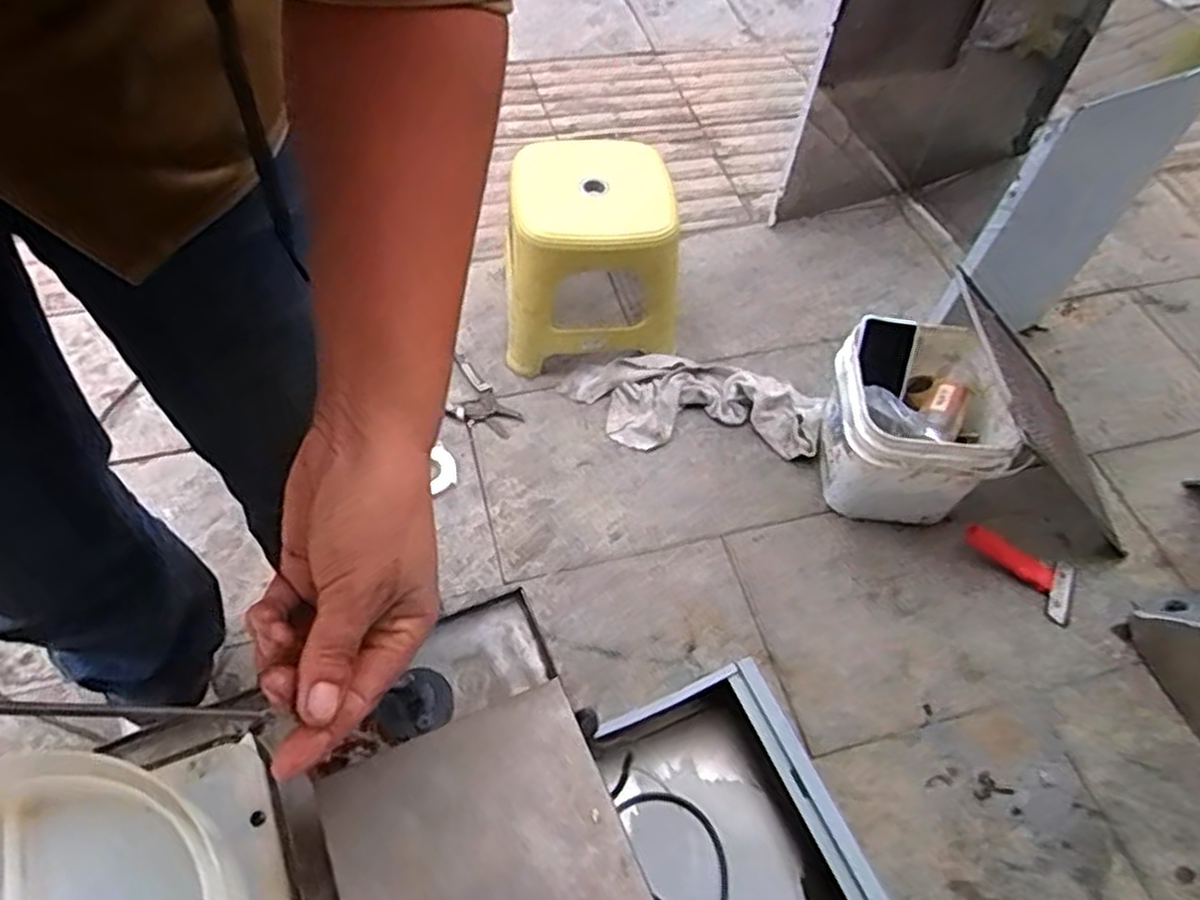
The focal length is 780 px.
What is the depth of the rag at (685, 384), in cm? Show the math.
Edge pixels: (559, 389), (824, 408)
Actual span ≈ 39.9 cm
Apparent span = sqrt((824 - 559)^2 + (408 - 389)^2) = 266 px
Distance = focal length * actual span / apparent span = 780 * 39.9 / 266 = 117.0 cm
